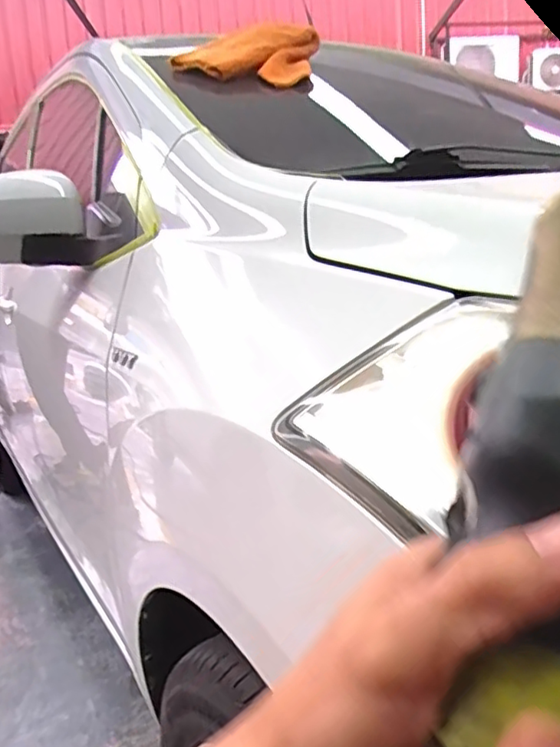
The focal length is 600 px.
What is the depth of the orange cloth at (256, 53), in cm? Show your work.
Endpoints: (170, 59), (310, 70)
Actual span ~ 23.6 cm
Apparent span = sqrt((310 - 170)**2 + (70 - 59)**2) = 140 px
Depth = focal length * actual span / apparent span = 600 * 23.6 / 140 = 101.1 cm
